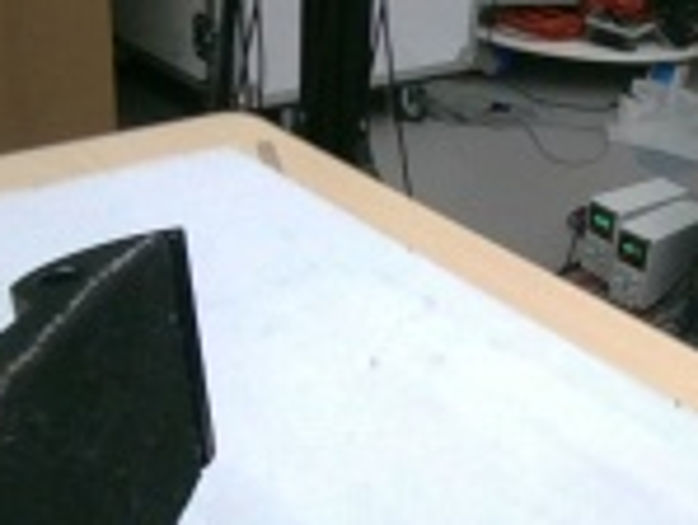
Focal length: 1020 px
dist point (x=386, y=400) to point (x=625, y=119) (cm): 240
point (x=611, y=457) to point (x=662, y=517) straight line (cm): 4
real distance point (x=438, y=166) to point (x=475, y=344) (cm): 191
